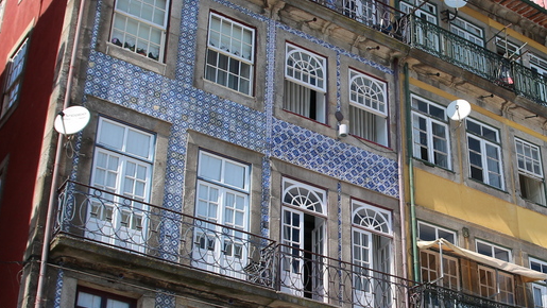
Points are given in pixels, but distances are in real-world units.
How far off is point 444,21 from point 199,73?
6.73m

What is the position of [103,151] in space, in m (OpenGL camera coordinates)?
(-2.29, 0.04, -14.75)

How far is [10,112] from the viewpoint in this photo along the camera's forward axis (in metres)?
17.2

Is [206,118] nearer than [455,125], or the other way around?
[206,118]

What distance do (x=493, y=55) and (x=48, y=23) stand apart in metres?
8.80

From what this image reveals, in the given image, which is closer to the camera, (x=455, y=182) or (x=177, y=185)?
(x=177, y=185)

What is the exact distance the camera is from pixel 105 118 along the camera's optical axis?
15.0 metres

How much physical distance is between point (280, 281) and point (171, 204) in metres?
1.89

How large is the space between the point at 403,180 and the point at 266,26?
347cm

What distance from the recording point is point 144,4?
53.7ft

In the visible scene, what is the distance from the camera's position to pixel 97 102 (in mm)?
15027

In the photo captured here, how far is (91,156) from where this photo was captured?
14569mm

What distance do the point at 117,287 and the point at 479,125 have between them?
8.69m

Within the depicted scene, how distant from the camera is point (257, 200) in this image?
15685mm

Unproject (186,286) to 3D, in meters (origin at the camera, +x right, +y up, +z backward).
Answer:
(-1.13, -1.74, -14.20)

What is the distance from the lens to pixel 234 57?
1678 cm

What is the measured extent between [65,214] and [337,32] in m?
6.40

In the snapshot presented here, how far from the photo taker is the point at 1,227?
50.7 feet

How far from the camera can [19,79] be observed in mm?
17318

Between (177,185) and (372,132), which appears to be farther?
(372,132)

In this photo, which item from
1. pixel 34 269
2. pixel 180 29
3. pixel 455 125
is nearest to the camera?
pixel 34 269

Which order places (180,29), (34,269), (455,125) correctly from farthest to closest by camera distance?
(455,125) > (180,29) > (34,269)

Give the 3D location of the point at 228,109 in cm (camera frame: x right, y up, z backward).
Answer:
(-67, 67, -1619)
